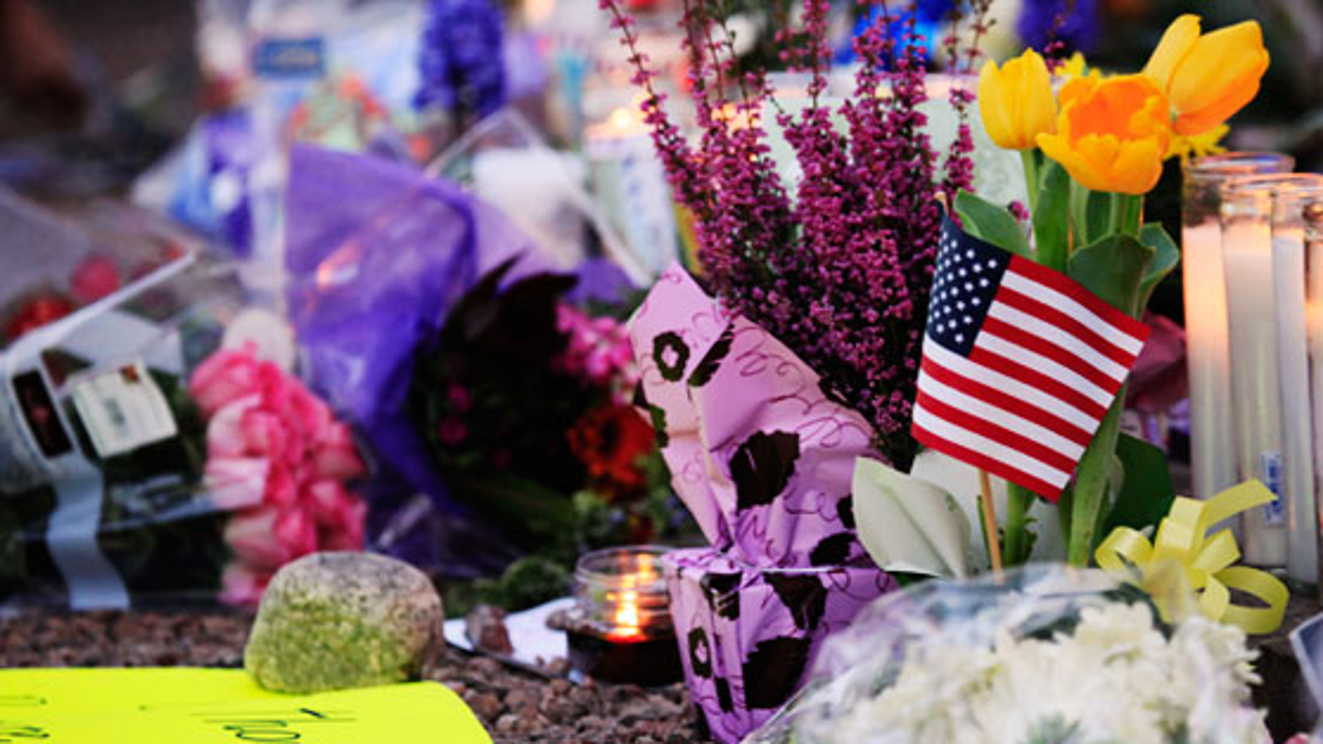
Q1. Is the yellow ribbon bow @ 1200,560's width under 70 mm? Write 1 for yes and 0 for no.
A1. 0

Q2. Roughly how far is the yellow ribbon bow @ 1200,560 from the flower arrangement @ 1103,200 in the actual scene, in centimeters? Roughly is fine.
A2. 18 cm

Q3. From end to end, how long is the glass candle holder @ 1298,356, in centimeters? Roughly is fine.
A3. 21 cm

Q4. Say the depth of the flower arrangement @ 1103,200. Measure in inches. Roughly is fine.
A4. 49 in

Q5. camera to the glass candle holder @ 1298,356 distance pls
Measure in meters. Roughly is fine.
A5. 1.36 m

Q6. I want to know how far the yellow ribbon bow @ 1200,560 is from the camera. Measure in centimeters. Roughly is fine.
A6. 126 cm

